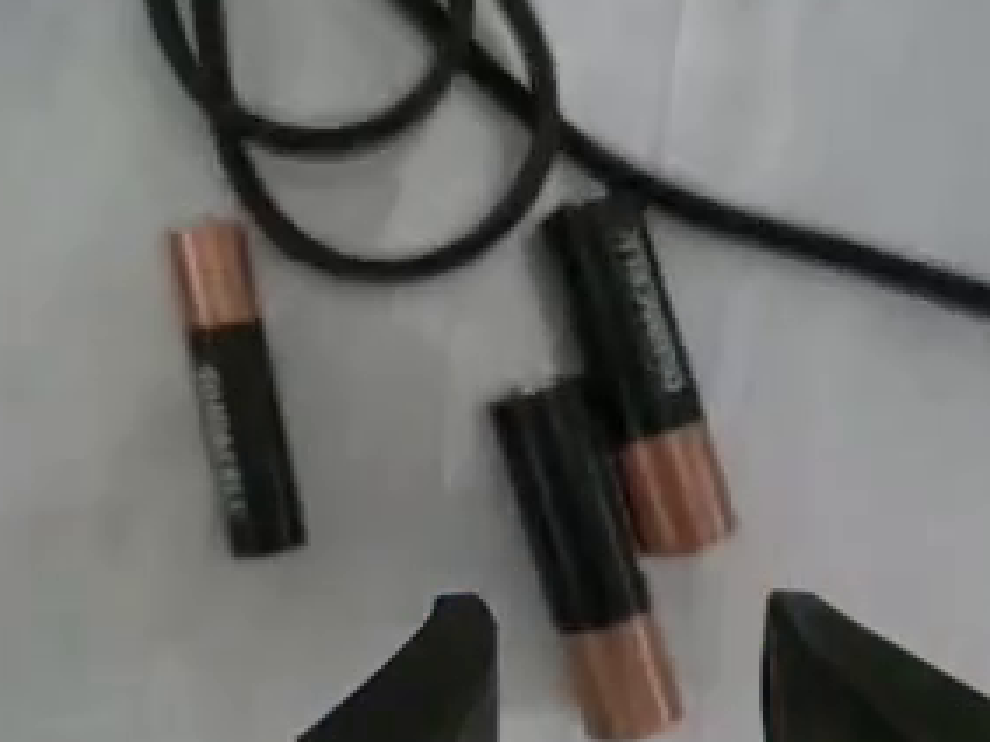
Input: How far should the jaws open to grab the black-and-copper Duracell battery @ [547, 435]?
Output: Looks like 13 mm.
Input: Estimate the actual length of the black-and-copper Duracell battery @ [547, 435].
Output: I'd say 48 mm.
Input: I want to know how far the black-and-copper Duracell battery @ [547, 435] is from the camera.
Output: Depth: 150 mm.
